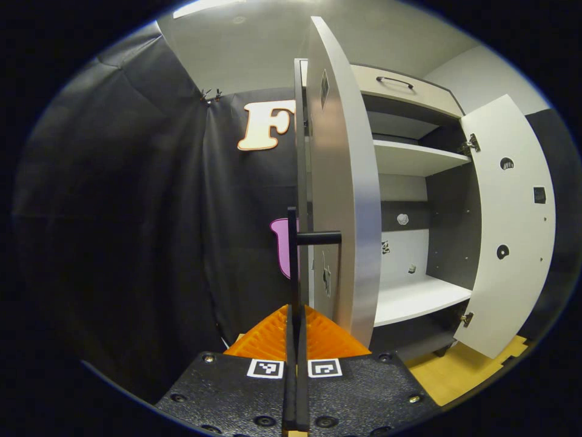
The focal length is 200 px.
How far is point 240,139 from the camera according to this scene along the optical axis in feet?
2.474

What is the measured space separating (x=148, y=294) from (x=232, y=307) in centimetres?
45.9

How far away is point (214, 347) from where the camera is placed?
0.643 metres

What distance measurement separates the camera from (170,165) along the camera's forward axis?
0.530 meters

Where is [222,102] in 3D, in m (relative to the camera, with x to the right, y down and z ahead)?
(-0.355, -0.670, 0.776)

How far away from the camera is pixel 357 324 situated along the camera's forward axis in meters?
0.108

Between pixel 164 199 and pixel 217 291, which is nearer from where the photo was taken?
pixel 164 199

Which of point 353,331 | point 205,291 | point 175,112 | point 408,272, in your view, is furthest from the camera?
point 205,291

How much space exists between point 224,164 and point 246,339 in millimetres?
788

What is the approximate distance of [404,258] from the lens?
624 millimetres

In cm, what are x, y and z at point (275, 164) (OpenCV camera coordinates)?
(-6.2, -24.3, 73.7)

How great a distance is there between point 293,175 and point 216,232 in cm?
40.7

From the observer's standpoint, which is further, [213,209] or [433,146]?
[213,209]

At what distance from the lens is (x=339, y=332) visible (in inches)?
3.74

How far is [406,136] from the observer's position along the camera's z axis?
1.923 feet

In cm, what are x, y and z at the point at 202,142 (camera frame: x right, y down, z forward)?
(-40.2, -39.2, 75.4)

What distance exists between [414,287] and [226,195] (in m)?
0.807

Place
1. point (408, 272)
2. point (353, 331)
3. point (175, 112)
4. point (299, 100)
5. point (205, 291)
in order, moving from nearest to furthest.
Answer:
point (353, 331) < point (299, 100) < point (175, 112) < point (408, 272) < point (205, 291)

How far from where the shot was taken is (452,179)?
1.484ft

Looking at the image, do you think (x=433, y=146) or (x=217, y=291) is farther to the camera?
(x=217, y=291)

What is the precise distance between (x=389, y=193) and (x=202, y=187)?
2.408 feet

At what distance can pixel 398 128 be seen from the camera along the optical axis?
0.528 m

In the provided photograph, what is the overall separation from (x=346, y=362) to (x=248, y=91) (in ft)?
3.580
